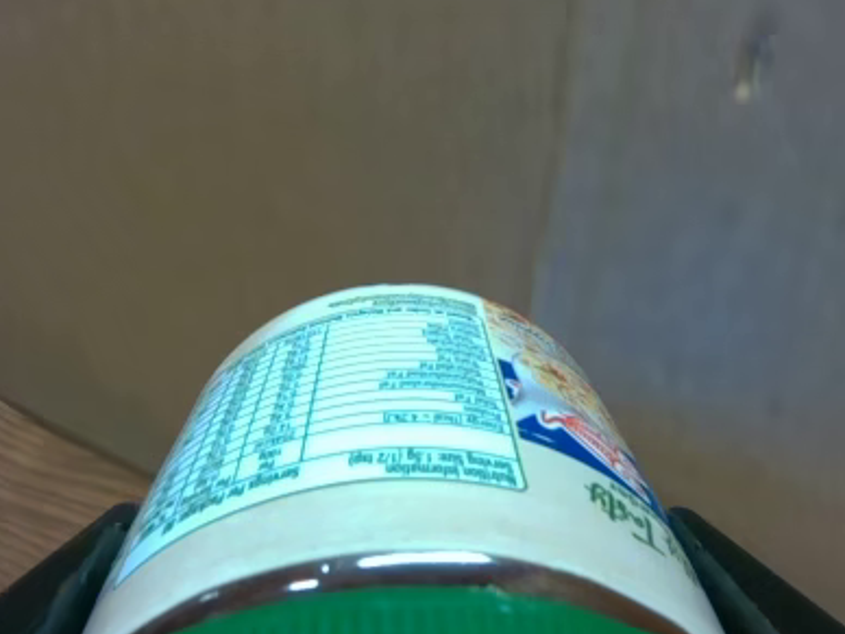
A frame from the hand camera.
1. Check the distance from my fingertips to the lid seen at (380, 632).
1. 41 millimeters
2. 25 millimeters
1. 41 millimeters
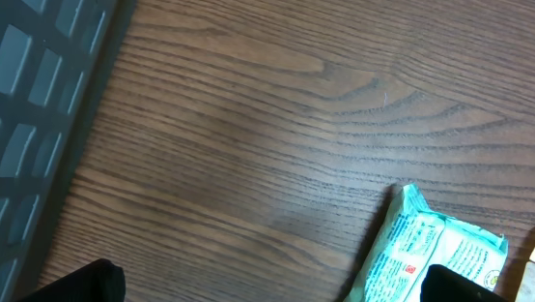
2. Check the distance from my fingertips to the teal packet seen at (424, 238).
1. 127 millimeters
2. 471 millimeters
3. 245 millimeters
1. 127 millimeters
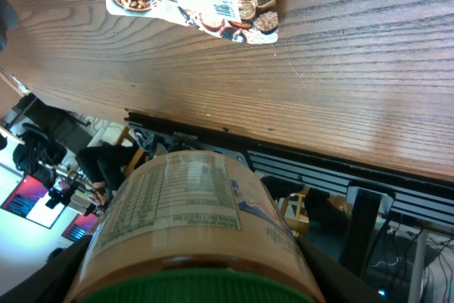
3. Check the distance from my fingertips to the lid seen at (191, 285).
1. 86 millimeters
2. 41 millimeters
2. 41 millimeters
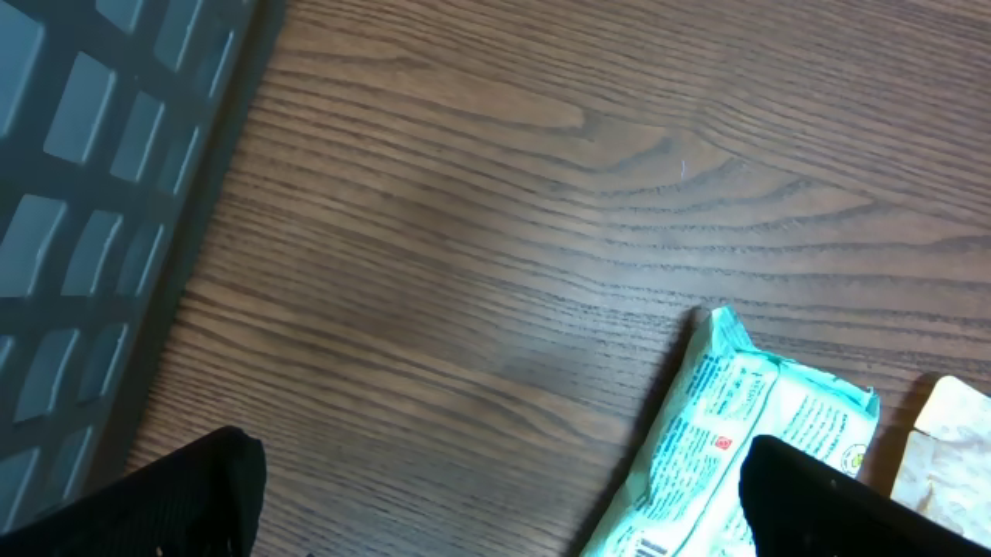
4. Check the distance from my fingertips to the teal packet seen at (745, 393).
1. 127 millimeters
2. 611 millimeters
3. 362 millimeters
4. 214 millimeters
1. 127 millimeters
